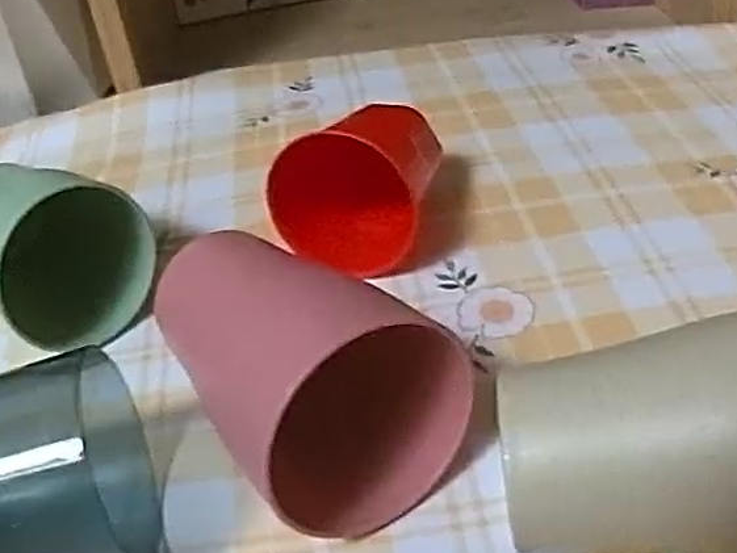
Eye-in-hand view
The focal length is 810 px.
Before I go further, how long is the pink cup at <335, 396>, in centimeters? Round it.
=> About 11 centimeters.
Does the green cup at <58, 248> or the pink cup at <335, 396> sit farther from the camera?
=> The green cup.
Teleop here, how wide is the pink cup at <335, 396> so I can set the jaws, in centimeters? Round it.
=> About 6 centimeters.
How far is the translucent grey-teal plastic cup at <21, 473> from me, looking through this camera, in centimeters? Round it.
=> About 21 centimeters.
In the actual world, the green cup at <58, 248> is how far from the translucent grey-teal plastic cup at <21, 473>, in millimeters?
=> About 159 millimeters.
